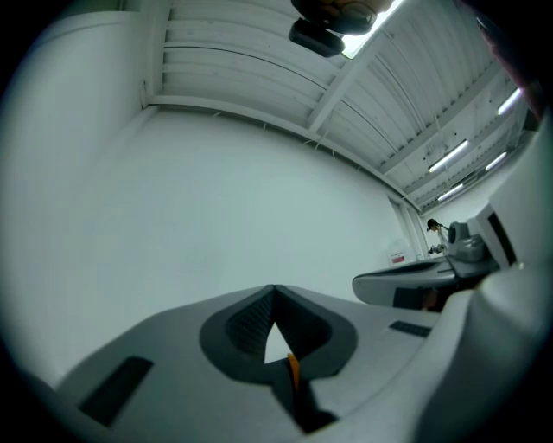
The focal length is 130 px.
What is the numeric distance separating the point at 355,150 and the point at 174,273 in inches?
94.65

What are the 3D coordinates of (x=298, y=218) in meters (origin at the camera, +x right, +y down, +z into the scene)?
(0.142, -0.020, 0.883)

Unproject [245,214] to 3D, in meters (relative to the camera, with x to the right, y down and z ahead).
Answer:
(-0.181, -0.041, 0.724)

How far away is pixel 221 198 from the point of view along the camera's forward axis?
0.689 meters

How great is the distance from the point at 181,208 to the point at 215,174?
0.945 ft

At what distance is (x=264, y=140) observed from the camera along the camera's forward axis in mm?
1028

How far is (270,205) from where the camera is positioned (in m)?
0.818

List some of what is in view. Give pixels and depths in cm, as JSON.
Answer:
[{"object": "bare white wall", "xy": [217, 208], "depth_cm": 65.9}]

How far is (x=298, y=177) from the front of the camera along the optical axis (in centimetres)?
103.7

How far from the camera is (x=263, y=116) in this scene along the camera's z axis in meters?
1.103

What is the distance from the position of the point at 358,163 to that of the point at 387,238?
1.187 m

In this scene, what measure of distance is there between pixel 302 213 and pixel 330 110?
1142mm

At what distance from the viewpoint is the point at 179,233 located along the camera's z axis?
0.533 metres

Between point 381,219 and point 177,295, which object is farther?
point 381,219

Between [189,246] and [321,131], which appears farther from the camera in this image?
[321,131]

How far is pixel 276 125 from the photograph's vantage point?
1.203 metres

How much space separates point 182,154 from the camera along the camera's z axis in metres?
0.659

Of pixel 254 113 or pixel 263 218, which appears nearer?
pixel 263 218
